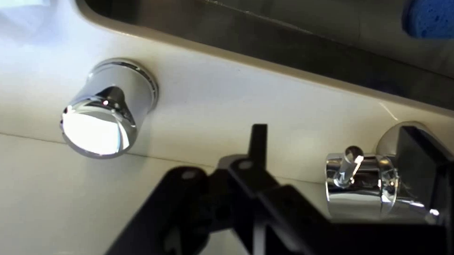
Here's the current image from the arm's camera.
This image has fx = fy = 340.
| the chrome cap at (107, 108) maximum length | 0.069 metres |
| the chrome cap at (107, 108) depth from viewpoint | 0.191 metres |
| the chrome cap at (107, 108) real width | 0.039 metres |
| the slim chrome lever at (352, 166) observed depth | 0.227 metres |
